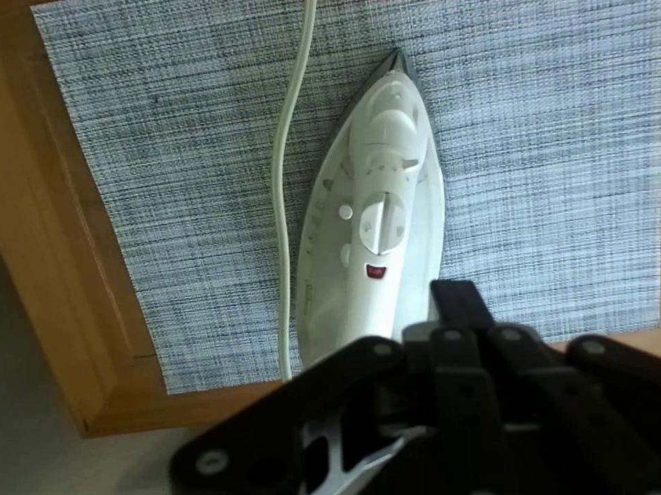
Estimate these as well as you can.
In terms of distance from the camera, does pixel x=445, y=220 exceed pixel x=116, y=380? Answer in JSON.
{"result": false}
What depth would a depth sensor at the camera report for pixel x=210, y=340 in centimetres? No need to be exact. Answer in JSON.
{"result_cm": 47}
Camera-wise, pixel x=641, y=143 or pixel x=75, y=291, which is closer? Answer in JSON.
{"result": "pixel x=641, y=143"}
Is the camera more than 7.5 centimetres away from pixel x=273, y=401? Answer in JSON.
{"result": true}
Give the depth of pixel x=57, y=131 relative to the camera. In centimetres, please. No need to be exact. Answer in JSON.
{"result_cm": 41}
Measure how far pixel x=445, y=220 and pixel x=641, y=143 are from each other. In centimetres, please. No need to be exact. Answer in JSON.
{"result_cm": 16}
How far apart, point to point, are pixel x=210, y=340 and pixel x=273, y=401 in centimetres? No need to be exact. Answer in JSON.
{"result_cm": 38}
